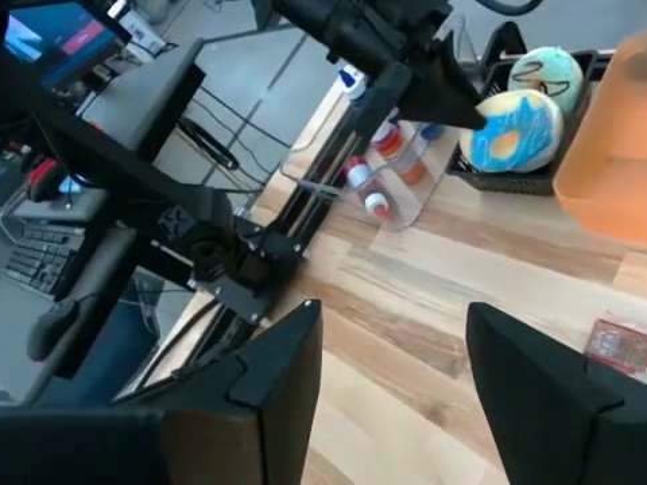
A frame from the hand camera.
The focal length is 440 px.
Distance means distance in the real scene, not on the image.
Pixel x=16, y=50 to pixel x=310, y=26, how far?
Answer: 0.80 metres or so.
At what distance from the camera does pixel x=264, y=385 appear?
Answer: Looks like 0.07 metres.
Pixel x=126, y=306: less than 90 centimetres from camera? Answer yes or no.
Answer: no
